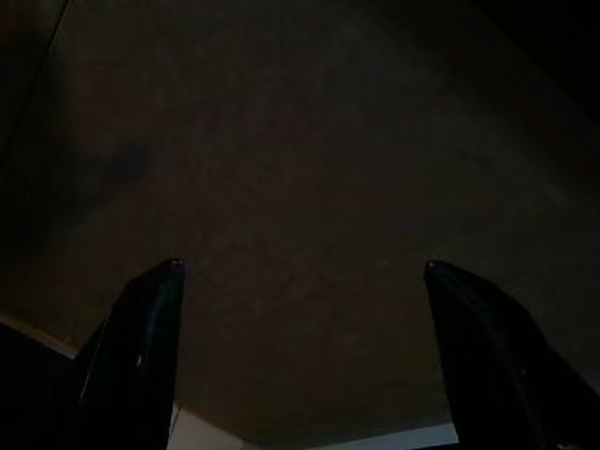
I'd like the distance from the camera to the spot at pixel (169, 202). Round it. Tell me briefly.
Measured from the camera, the spot at pixel (169, 202) is 45 centimeters away.
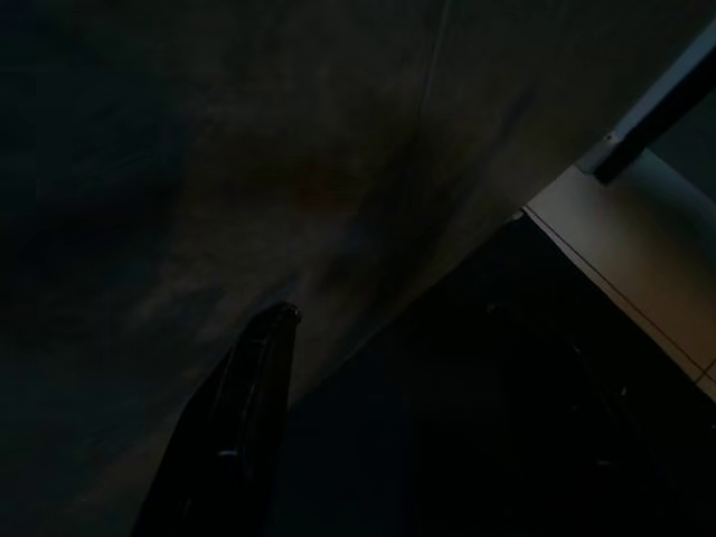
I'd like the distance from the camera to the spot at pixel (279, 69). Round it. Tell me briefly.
Measured from the camera, the spot at pixel (279, 69) is 10 centimeters away.
